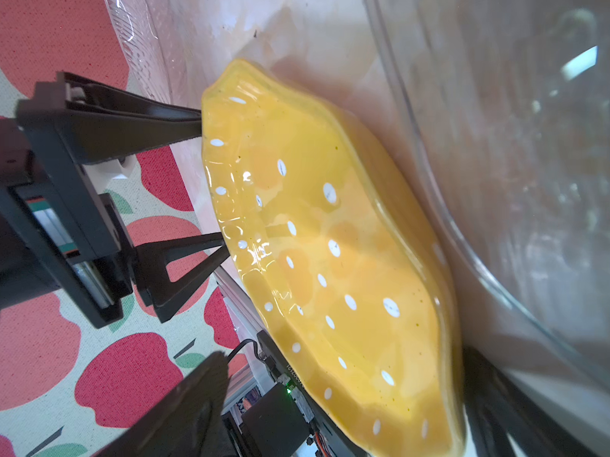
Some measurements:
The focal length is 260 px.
Sideways move to line up with the yellow plate at (x=331, y=240), please. In mm, please.
3 millimetres to the left

Depth estimate for the yellow plate at (x=331, y=240), please. In mm, please.
around 115 millimetres

